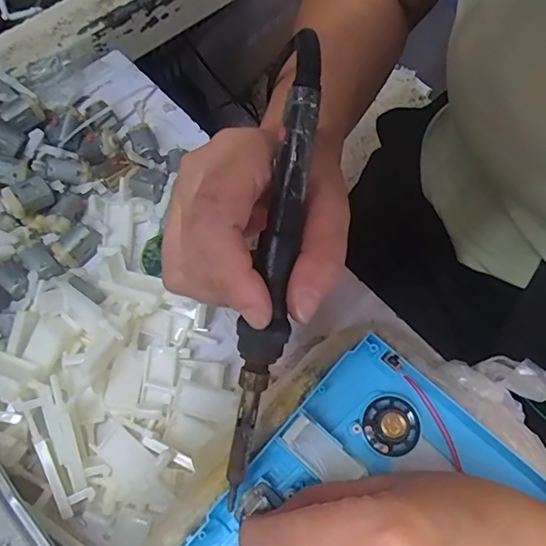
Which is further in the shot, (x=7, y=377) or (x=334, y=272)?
(x=7, y=377)

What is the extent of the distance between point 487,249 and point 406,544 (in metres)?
0.272

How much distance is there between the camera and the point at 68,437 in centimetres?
24.7

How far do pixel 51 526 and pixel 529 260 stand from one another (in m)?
0.345

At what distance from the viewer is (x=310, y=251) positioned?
0.643 ft

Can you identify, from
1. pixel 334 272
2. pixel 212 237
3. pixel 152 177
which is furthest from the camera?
pixel 152 177

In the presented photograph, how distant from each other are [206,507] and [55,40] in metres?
0.347

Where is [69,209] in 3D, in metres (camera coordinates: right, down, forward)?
(-0.132, -0.041, 0.306)

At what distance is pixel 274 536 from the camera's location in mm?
165

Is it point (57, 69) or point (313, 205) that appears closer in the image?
point (313, 205)

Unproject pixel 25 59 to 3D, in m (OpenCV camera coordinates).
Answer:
(-0.185, -0.159, 0.352)

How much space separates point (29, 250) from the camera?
29.1 centimetres

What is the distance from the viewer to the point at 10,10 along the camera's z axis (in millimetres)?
379

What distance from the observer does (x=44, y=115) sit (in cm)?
32.4

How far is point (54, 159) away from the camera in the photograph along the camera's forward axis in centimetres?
31.1

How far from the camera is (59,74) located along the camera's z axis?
359 mm

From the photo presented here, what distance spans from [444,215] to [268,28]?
621 millimetres

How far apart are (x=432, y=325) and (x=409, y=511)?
224mm

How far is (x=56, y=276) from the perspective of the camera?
11.54 inches

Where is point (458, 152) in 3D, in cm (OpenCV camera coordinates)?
(14.8, -9.7, 37.8)

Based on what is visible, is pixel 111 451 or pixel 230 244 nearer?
pixel 230 244

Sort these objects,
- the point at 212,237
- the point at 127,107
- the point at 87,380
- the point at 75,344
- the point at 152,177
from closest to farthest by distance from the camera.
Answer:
1. the point at 212,237
2. the point at 87,380
3. the point at 75,344
4. the point at 152,177
5. the point at 127,107

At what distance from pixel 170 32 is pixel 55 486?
37.3 cm
